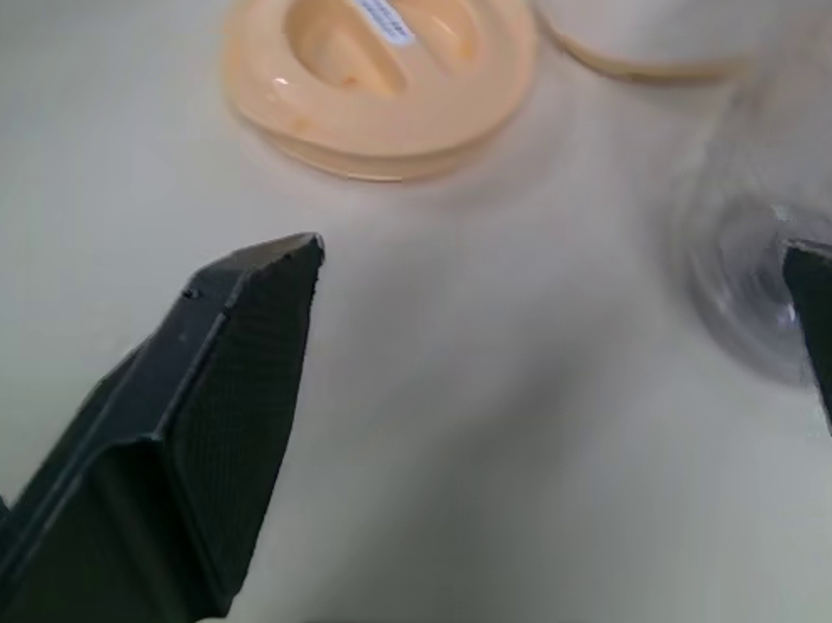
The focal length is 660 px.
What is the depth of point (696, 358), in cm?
23.3
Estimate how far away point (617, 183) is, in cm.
27.7
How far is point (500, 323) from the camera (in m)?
0.232
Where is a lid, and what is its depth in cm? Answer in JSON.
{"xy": [382, 61], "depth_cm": 27.2}
